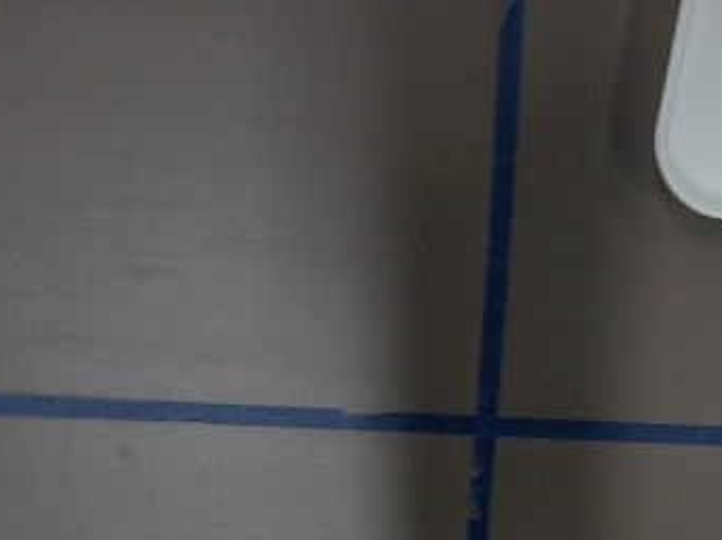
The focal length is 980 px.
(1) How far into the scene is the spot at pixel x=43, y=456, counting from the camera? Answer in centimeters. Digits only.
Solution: 45
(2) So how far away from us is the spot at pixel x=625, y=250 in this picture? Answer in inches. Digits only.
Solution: 17
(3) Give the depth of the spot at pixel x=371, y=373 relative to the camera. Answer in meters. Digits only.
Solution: 0.44
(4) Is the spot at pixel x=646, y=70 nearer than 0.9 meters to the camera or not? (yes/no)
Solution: yes
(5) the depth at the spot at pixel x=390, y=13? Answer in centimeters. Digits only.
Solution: 41
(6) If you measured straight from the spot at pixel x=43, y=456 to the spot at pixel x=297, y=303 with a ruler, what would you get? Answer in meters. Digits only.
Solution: 0.13
